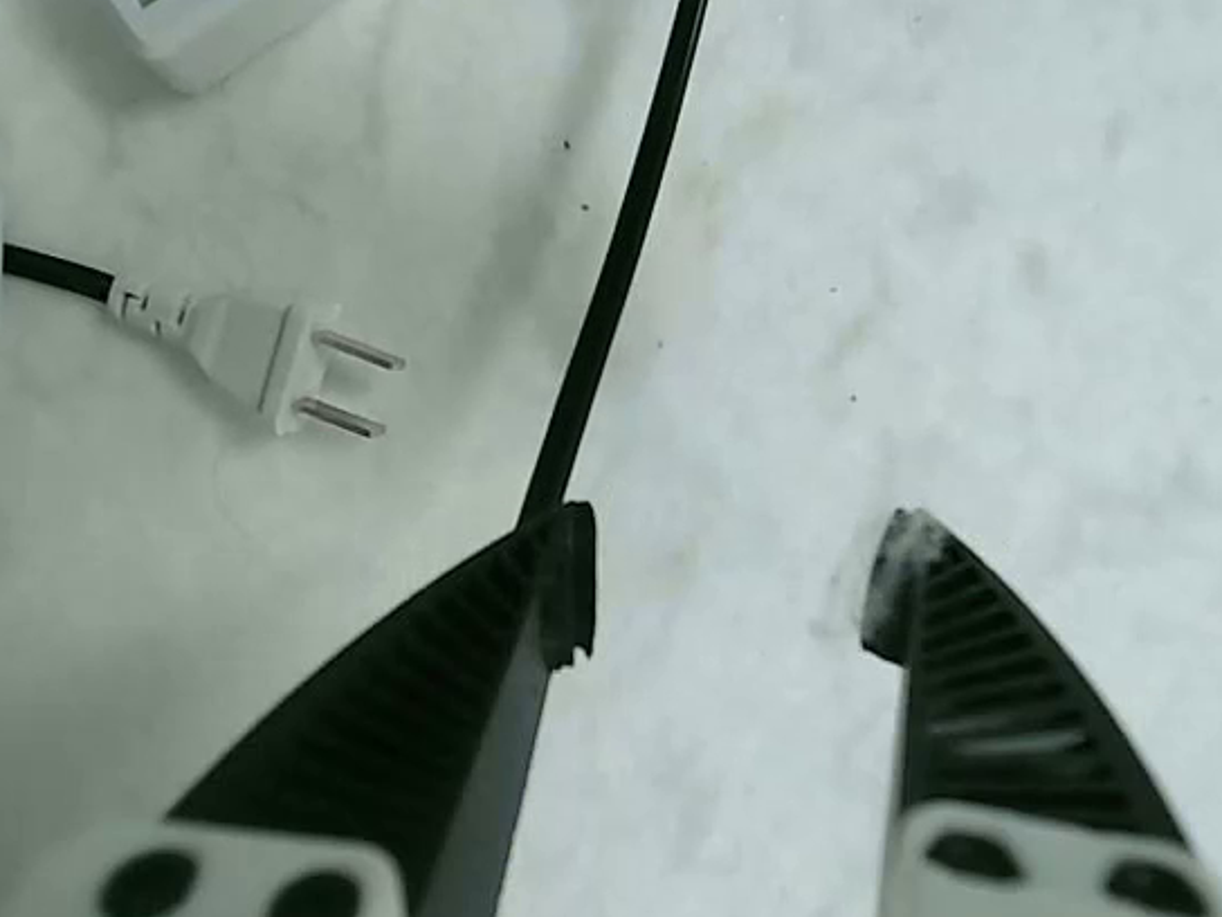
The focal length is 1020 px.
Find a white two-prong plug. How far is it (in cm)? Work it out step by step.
Position in the image: (261, 351)
Edges: (246, 408), (260, 301)
Apparent size = √((260 − 246)² + (408 − 301)²) = 108 px
Actual size ≈ 2.0 cm
Distance = focal length × actual size / apparent size = 1020 × 2.0 / 108 = 18.9 cm
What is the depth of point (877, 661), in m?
0.191
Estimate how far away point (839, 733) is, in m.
0.190
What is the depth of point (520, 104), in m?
0.189
